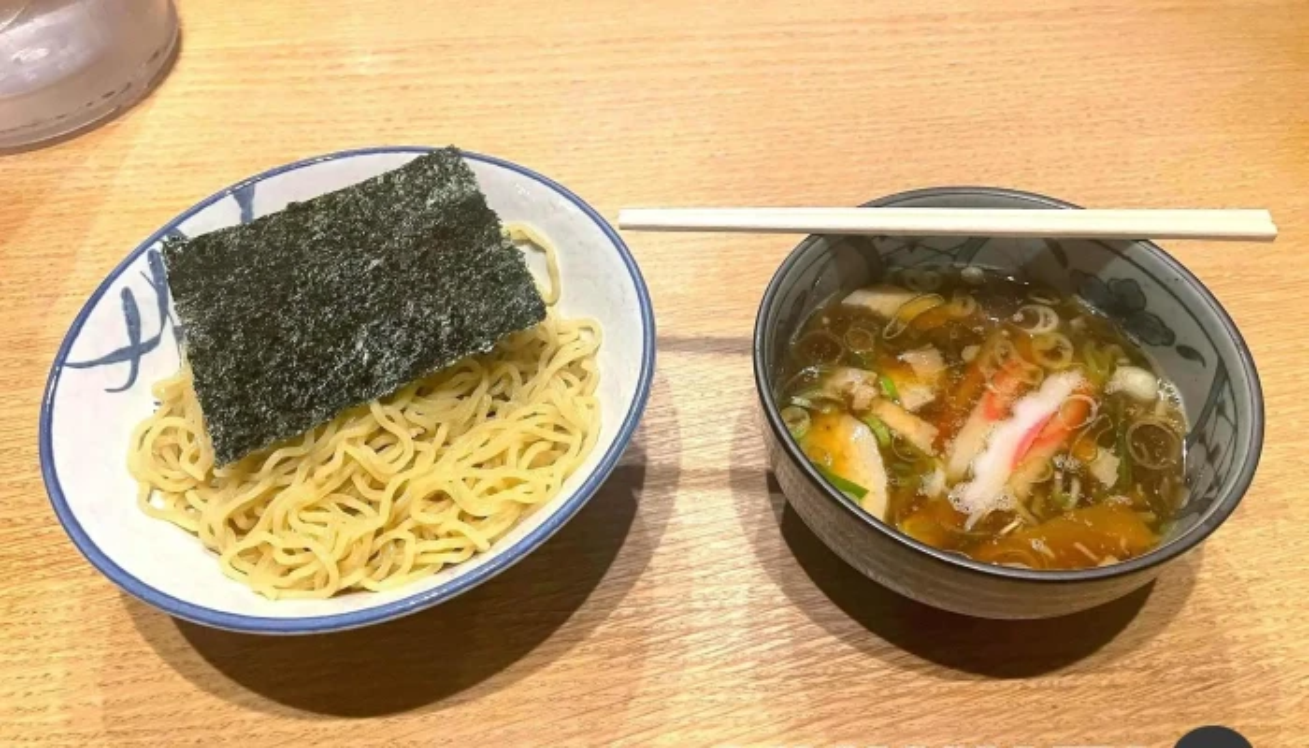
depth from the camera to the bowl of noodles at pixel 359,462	432 millimeters
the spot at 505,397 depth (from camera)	464 millimeters
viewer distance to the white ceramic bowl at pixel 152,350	459 millimeters
